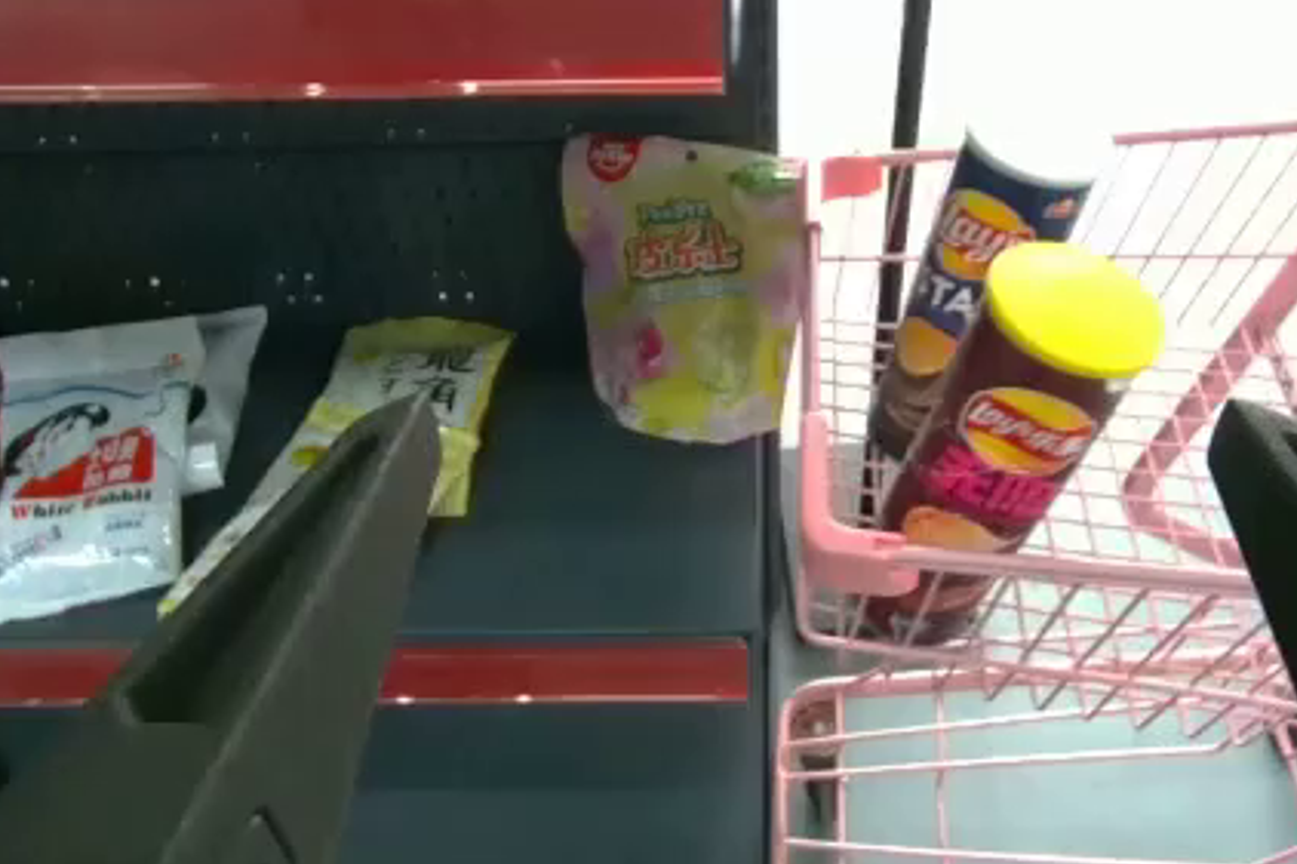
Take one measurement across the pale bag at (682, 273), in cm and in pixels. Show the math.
Real span: about 20.3 cm
Opposite edges: (682, 139), (682, 441)
Span in the image = 441 - 139 = 302 px
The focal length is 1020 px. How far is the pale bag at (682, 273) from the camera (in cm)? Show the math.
Distance from the camera = focal length * real span / span in the image = 1020 * 20.3 / 302 = 68.6 cm
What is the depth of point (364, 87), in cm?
32.6
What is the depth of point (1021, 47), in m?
2.258
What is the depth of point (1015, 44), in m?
2.272
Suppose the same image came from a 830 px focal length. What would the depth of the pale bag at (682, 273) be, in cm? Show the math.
Distance from the camera = focal length * real span / span in the image = 830 * 20.3 / 302 = 55.8 cm
